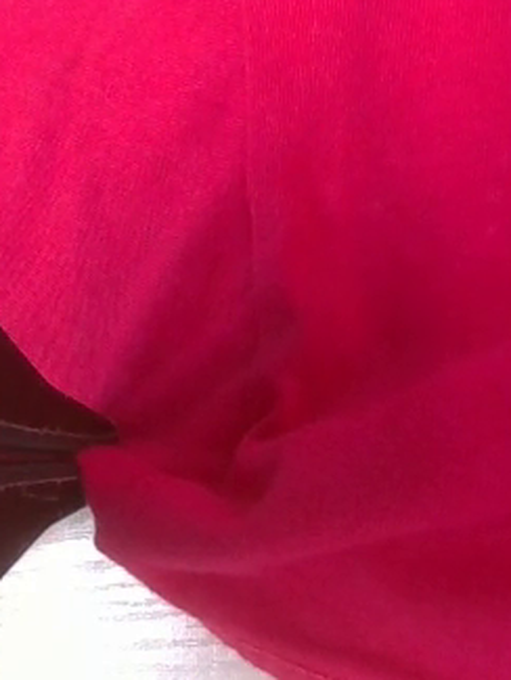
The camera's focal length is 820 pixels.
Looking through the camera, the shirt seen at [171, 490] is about 13.1 centimetres away.
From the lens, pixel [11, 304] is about 16.0 centimetres away.
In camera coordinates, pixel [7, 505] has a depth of 8.9 centimetres.
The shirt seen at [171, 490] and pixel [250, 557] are 1.8 centimetres apart.
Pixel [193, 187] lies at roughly 14.7 centimetres from the camera.
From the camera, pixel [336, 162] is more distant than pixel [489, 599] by 2.9 centimetres.
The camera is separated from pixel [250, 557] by 12.2 centimetres.
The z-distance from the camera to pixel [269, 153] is 14.1 centimetres.
